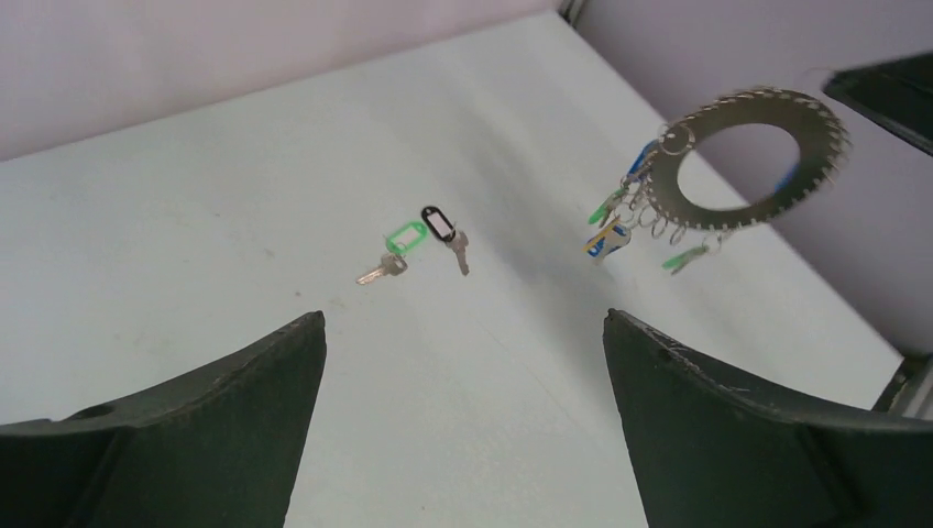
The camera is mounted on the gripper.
How far to the left or right of where the gripper is pointing is the green tag at 398,246?
A) 7.1 cm right
B) 7.1 cm left
B
The black tag at 442,229, left of the hand or right of it?
A) right
B) left
B
What depth would a depth sensor at the camera report for the green tag at 398,246?
A) 80.8 cm
B) 48.5 cm
B
how far forward along the gripper's pointing direction is the black tag at 442,229 relative to the finger tips
A) 54.2 cm
B) 27.5 cm
C) 106.7 cm
D) 210.0 cm
B
